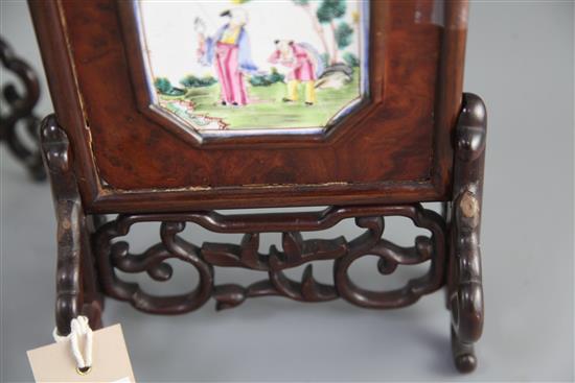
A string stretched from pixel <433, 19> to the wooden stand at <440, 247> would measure 11cm.
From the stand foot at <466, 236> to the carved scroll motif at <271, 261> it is 9cm.
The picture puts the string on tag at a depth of 51cm.
